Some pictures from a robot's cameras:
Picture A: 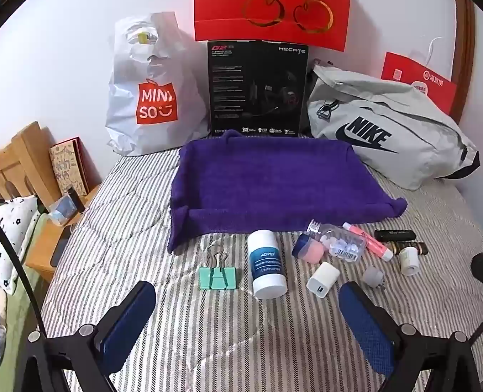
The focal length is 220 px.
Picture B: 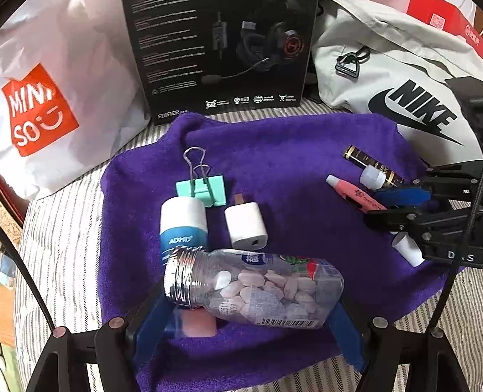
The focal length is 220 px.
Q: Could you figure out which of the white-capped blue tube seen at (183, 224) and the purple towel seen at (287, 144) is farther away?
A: purple towel
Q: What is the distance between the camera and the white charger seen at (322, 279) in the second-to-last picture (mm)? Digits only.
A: 214
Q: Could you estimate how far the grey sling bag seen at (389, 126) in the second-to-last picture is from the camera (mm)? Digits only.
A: 353
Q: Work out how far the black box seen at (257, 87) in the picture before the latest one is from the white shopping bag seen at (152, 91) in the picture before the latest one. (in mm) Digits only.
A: 220
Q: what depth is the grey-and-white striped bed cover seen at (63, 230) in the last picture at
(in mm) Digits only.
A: 192
